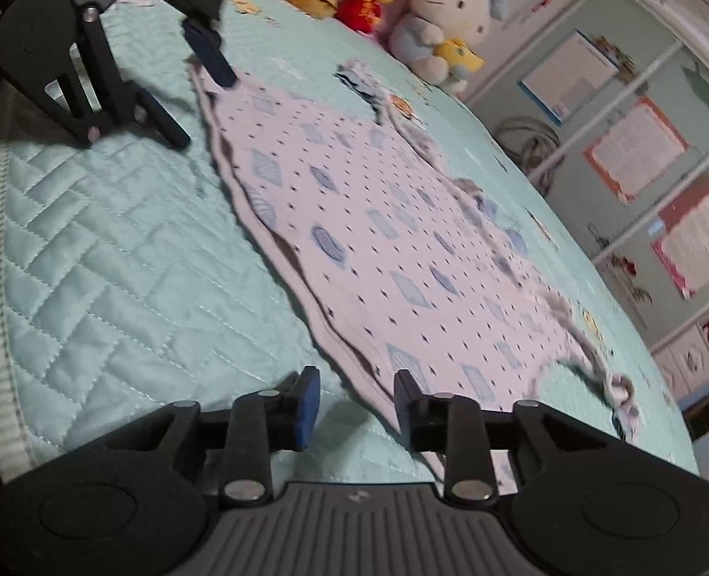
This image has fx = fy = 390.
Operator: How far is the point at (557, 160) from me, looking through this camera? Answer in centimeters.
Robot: The depth is 216.4 centimeters.
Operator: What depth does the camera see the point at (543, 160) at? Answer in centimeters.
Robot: Maybe 222.1 centimeters.
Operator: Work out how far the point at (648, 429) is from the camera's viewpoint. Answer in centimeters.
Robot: It's about 56.8 centimeters away.
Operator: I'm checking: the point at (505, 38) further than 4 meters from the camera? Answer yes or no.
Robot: No.
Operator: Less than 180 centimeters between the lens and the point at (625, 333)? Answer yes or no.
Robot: Yes.
